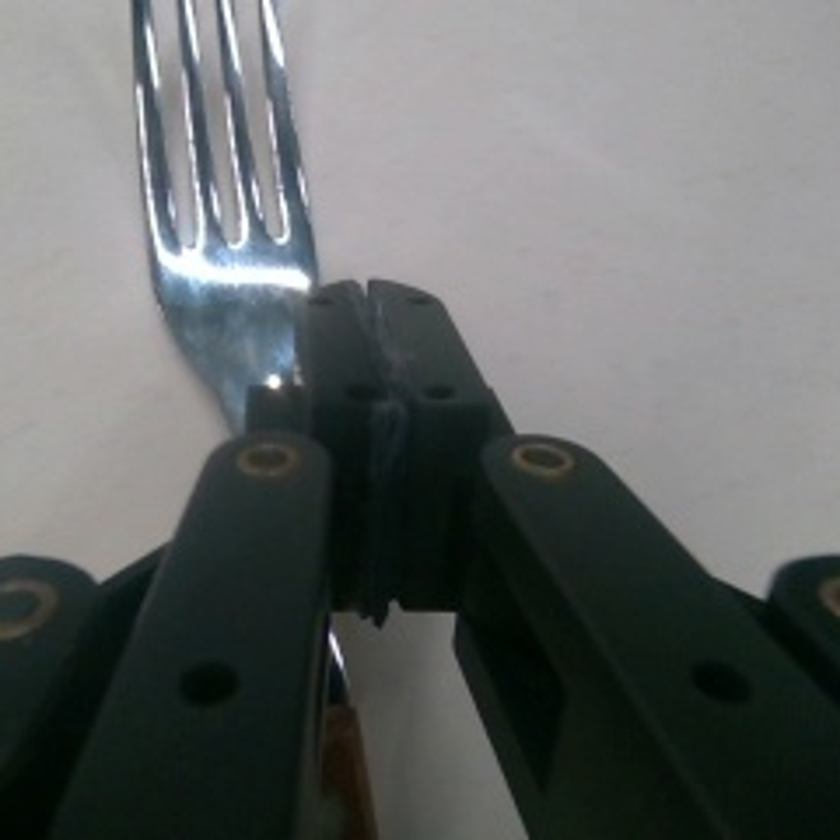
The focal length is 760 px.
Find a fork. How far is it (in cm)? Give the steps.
Pixel: (236, 264)
Edge pixels: (150, 220), (306, 205)
Size in the image = √((306 − 150)² + (220 − 205)²) = 157 px
Actual size ≈ 2.3 cm
Depth = focal length × actual size ÷ size in the image = 760 × 2.3 ÷ 157 = 11.1 cm
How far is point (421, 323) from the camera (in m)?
0.098
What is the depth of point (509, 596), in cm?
7.7
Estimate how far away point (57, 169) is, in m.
0.111
